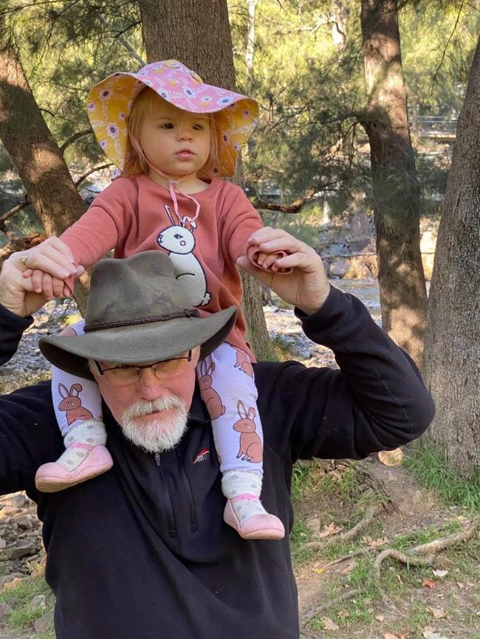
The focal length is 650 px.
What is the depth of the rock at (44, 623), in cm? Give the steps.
Edge pixels: (50, 609), (49, 637)
Real span ≈ 15.4 cm
Apparent span = √((50 - 49)² + (637 - 609)²) = 28 px
Depth = focal length × real span / apparent span = 650 × 15.4 / 28 = 357.5 cm
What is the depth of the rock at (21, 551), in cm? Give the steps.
Edge pixels: (0, 555), (37, 546)
Real span ≈ 27.2 cm
Apparent span = √((37 - 0)² + (555 - 546)²) = 38 px
Depth = focal length × real span / apparent span = 650 × 27.2 / 38 = 465.3 cm
